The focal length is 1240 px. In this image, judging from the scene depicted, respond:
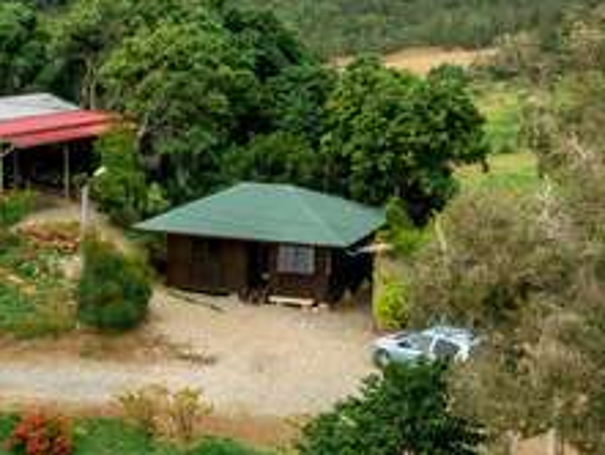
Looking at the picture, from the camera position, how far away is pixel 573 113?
20666 millimetres

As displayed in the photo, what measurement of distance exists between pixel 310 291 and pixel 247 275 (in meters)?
1.33

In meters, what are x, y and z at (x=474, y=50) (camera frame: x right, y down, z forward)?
(9.27, -9.71, 70.43)

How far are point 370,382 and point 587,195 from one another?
14.2 feet

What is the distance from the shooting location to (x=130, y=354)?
22325mm

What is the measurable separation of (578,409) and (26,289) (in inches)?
538

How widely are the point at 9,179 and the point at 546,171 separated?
16.4 metres

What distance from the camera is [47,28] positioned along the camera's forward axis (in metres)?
37.7

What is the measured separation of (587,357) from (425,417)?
298 cm

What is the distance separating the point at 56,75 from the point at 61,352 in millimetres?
16385

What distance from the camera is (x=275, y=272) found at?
26061 millimetres

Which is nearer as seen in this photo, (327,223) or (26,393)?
(26,393)

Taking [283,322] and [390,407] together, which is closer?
[390,407]

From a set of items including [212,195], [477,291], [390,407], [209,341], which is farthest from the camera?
[212,195]

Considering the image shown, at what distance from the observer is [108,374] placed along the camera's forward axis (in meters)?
21.4

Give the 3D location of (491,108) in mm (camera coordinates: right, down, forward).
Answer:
(6934, -4494, 48366)

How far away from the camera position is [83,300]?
2285 centimetres

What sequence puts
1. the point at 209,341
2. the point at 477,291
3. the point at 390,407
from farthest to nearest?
the point at 209,341, the point at 390,407, the point at 477,291

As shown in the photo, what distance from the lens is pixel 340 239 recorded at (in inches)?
992

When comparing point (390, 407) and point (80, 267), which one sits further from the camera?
point (80, 267)

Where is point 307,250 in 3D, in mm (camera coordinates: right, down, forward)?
(82, 468, 25793)

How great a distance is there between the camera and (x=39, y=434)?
1837cm

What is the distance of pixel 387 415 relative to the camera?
15837mm
